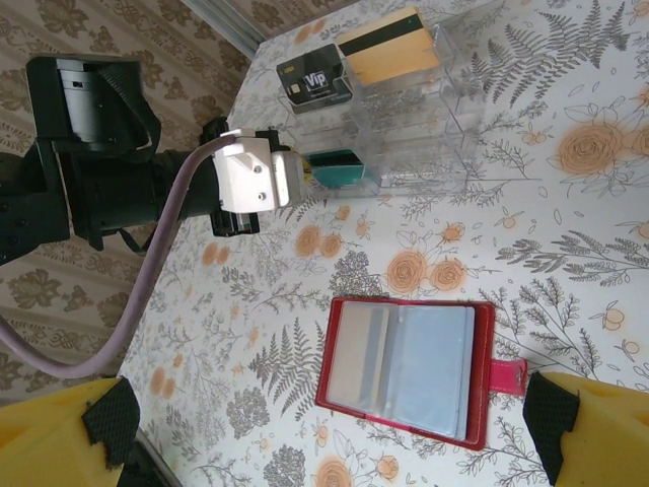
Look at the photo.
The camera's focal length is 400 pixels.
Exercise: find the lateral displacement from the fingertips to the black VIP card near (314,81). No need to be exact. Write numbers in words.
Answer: One centimetre left.
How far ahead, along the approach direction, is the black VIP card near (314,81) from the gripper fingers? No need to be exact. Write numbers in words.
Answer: Thirty-eight centimetres.
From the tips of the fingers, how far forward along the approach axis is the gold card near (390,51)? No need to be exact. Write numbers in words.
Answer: Thirty-one centimetres.
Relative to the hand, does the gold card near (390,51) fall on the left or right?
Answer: Right.
